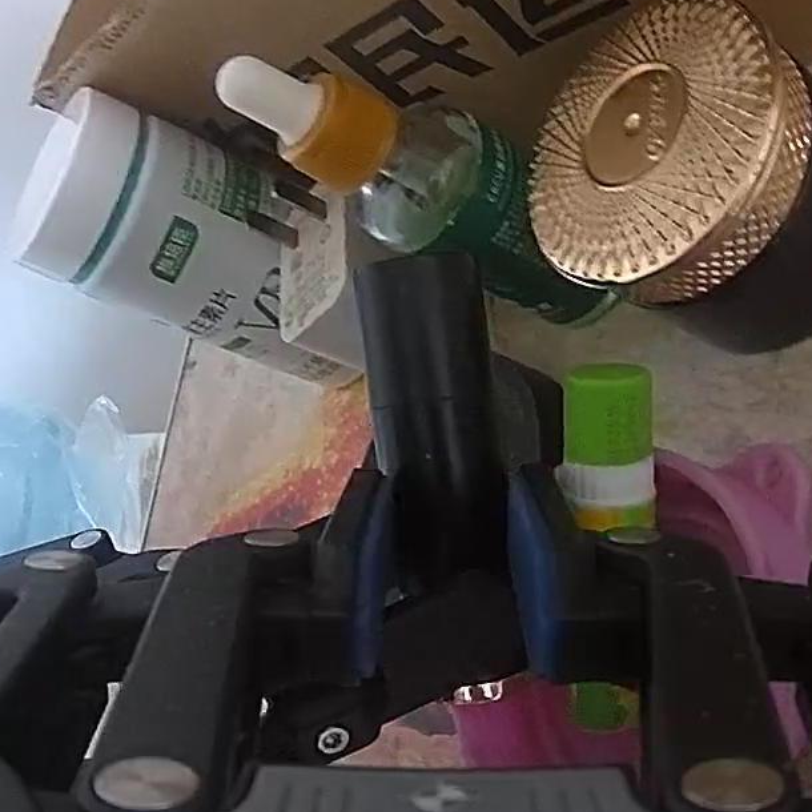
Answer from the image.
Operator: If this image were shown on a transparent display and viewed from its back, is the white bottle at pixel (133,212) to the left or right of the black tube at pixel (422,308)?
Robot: right
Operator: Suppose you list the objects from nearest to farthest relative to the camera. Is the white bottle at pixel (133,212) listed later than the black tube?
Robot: yes
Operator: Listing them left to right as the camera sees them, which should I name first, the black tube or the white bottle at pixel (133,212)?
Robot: the white bottle
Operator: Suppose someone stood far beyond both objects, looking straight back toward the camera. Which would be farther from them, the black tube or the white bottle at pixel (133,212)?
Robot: the black tube
